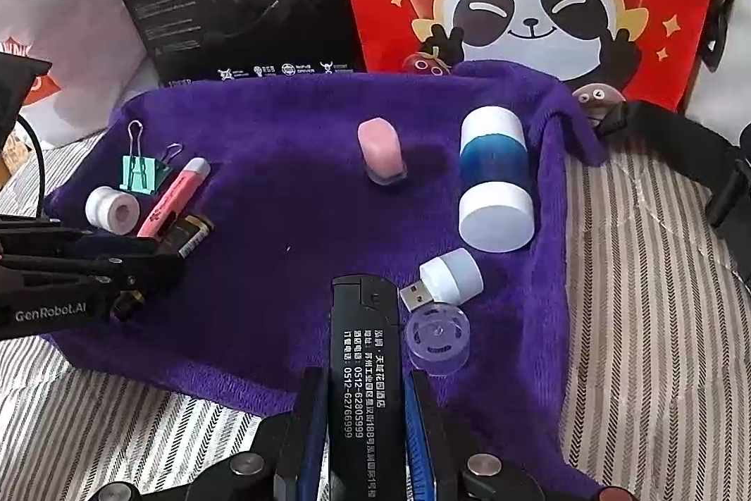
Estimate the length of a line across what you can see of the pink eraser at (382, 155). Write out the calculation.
True span ≈ 3.6 cm
Edge pixels: (372, 119), (390, 183)
Apparent span = sqrt((390 - 372)^2 + (183 - 119)^2) = 66 px
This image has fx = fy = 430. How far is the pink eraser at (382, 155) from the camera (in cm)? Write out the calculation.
Depth = focal length * true span / apparent span = 430 * 3.6 / 66 = 23.5 cm
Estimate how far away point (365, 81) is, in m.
0.26
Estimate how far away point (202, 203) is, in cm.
26.5
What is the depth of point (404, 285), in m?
0.20
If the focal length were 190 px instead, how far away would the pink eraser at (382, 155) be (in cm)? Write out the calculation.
Depth = focal length * true span / apparent span = 190 * 3.6 / 66 = 10.4 cm
